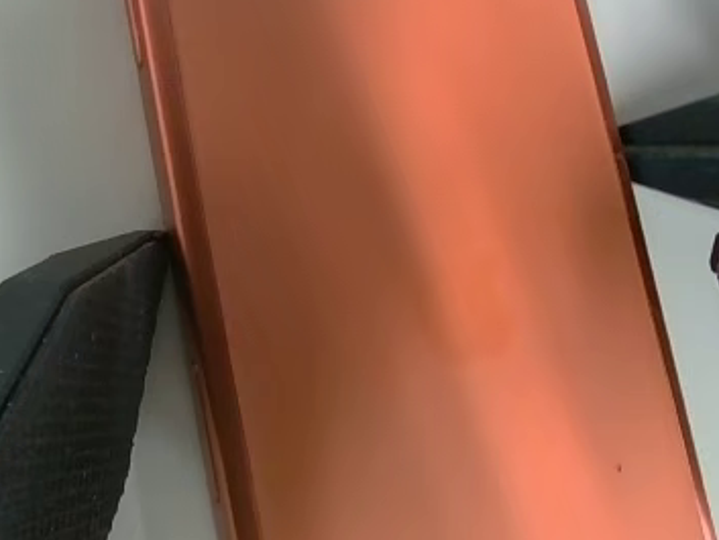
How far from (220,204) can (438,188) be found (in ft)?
0.10

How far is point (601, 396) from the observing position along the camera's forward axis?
0.11m

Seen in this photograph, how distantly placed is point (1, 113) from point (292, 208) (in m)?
0.04

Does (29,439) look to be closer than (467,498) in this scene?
Yes

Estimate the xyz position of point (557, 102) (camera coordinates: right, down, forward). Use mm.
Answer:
(29, -24, 114)

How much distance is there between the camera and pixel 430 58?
105mm

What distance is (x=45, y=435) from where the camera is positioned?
6.7 cm

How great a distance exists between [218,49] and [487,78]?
0.125 ft

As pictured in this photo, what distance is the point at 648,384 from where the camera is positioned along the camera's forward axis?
4.54 inches

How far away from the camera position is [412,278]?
3.93 inches

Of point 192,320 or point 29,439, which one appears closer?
point 29,439

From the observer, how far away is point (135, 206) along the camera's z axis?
0.10m

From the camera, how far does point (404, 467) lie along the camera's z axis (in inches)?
3.79

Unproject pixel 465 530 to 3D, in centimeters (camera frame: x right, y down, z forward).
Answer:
(1.3, 3.1, 9.9)

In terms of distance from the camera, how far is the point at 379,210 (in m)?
0.10

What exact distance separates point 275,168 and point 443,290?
0.03 metres

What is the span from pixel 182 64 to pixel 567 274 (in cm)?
5.8

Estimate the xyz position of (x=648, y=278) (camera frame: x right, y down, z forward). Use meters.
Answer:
(0.043, 0.001, 0.119)

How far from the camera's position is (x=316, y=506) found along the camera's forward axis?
91 mm

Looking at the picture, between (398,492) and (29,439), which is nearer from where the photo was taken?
(29,439)

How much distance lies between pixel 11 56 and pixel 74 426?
4.8 cm
